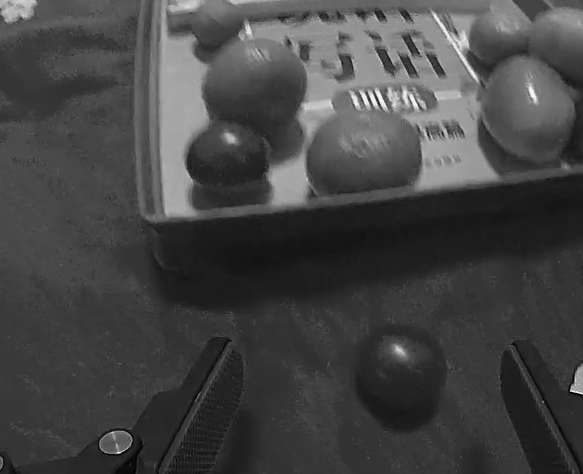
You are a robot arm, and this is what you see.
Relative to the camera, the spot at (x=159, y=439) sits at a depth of 82mm.
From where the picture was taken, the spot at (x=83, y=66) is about 216mm away.
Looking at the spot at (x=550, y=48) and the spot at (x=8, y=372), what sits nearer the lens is the spot at (x=8, y=372).
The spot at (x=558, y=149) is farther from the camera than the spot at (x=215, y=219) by 35mm.
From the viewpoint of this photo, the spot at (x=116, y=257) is 166mm away.
